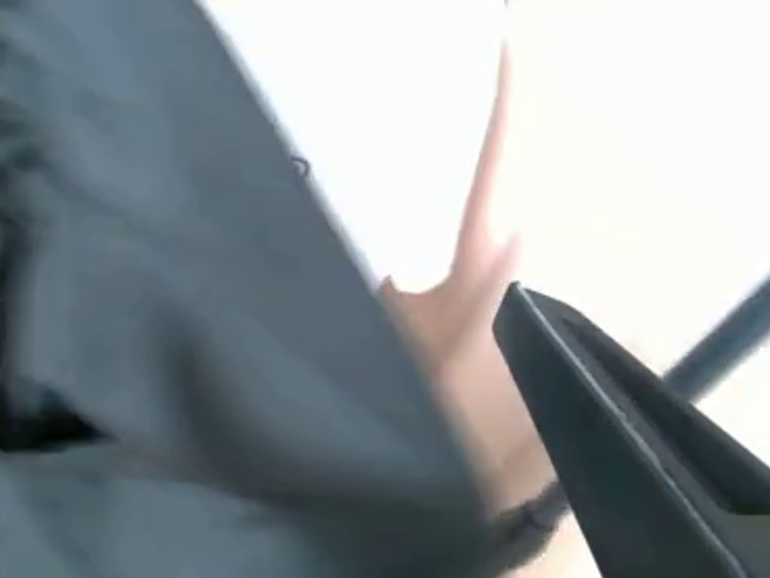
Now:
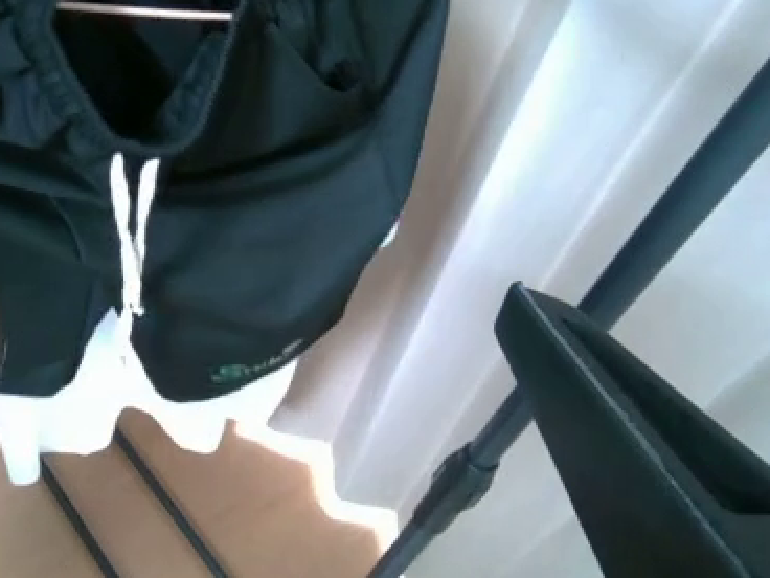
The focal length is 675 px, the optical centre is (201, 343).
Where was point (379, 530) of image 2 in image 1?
out of view
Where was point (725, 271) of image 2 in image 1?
out of view
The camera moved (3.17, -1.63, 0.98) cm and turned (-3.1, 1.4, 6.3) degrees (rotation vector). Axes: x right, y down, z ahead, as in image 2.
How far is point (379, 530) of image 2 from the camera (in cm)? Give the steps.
In image 1: out of view, so can't triangulate
Estimated depth ≈ 128.0 cm
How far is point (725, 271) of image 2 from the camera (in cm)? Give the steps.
In image 1: out of view, so can't triangulate
Estimated depth ≈ 66.2 cm
